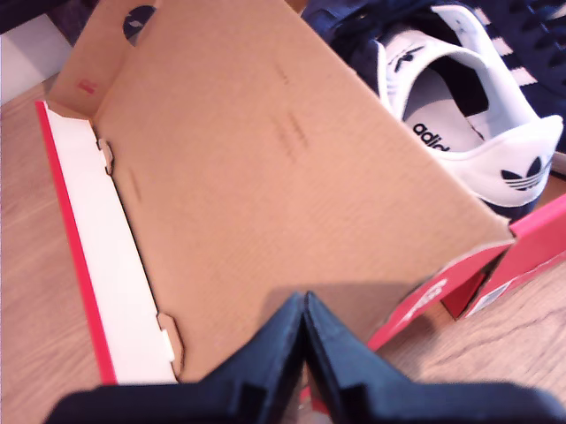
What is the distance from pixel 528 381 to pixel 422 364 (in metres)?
0.057

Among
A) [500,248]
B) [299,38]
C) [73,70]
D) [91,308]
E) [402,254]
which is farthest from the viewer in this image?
[73,70]

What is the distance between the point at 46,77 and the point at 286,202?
1.405 feet

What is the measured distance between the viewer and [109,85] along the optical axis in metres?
0.380

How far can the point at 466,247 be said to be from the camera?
15.1 centimetres

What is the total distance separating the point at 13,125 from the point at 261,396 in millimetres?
507

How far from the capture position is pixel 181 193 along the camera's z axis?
277 millimetres

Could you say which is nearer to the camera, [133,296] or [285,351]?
[285,351]

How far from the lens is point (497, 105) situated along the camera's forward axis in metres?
0.240

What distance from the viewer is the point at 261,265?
219mm

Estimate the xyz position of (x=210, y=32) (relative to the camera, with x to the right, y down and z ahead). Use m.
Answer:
(-0.059, -0.135, 0.287)

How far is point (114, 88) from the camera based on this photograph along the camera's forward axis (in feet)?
1.226

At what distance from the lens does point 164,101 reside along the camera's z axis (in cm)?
31.2

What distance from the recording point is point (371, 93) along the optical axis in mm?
192

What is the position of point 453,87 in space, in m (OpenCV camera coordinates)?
(0.110, -0.091, 0.276)

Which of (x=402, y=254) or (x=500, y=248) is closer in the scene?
(x=500, y=248)

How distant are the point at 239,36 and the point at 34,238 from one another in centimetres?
25.5
